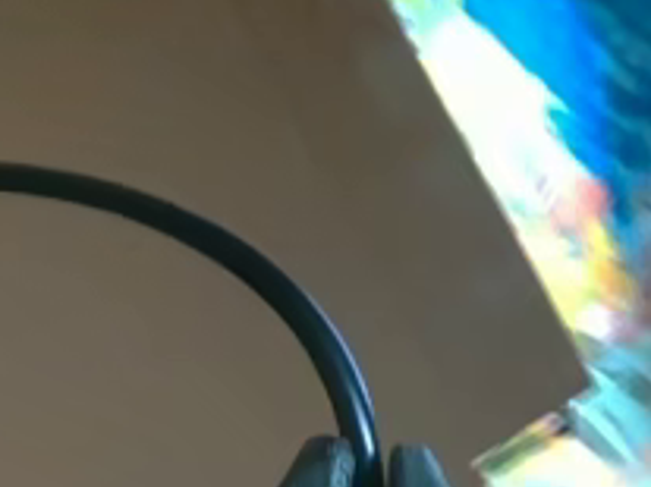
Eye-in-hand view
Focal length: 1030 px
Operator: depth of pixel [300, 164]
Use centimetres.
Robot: 99.8 centimetres
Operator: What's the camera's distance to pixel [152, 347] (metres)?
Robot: 0.992 metres
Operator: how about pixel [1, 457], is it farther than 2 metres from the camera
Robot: No
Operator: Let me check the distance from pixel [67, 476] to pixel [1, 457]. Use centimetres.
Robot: 6.3 centimetres
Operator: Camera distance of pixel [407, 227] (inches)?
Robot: 37.2 inches
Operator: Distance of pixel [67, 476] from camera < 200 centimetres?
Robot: Yes
